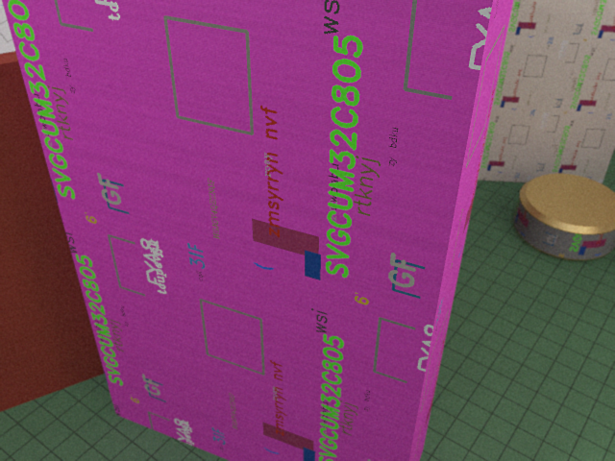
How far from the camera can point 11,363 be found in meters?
0.394

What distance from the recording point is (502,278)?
1.691ft

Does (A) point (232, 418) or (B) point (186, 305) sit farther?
(A) point (232, 418)

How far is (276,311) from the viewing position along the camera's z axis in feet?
0.953

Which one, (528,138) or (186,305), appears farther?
(528,138)

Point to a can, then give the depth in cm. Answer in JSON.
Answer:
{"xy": [567, 216], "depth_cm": 52.2}

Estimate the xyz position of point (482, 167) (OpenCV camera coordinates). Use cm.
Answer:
(16.6, -5.9, 61.7)

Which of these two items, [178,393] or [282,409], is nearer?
[282,409]

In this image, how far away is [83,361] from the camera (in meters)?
0.421

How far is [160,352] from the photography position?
1.141 feet

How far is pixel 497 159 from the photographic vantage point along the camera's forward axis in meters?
0.610

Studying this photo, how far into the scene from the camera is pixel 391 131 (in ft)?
0.705

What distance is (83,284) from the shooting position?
0.341m

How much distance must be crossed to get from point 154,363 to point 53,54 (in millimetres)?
175

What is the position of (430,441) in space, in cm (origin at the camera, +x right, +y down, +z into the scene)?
(7.5, 12.8, 39.7)

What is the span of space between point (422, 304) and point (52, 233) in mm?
215

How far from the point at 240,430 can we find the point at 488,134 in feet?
1.206

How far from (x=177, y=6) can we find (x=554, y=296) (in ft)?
1.262
